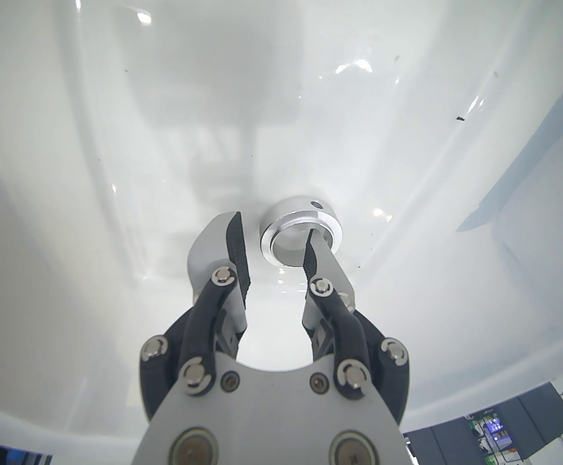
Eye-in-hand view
Depth to the spot at (354, 47), please. Use cm. Answer: 7.8 cm
What's the distance from my viewpoint to the spot at (113, 107) (cm)? Answer: 8.3 cm
How far is it from the spot at (175, 128) over to the spot at (184, 15) (cm)? Answer: 4.0 cm
Which is the closer of the two, the spot at (175, 128) or the spot at (184, 15)? Answer: the spot at (184, 15)
